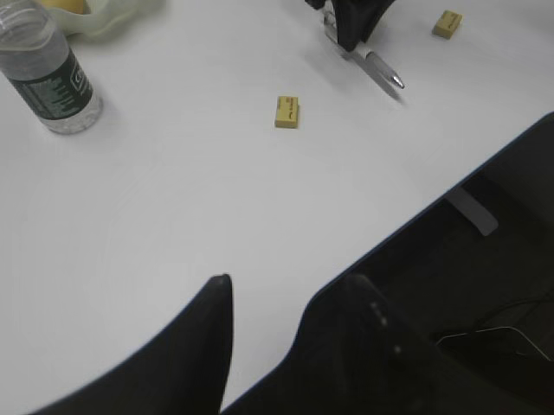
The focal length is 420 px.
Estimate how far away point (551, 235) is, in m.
1.075
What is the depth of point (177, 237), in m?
0.364
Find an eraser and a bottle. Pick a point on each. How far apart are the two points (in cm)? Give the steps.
Eraser: pixel (287, 104), depth ≈ 42.2 cm
Bottle: pixel (39, 64), depth ≈ 35.1 cm
Offset across the image ≈ 20.5 cm
Depth offset = 42.2 - 35.1 = 7.1 cm
Distance = √(offset across the image² + depth offset²) = √(20.5² + 7.1²) = 21.7 cm
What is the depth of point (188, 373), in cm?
7.2
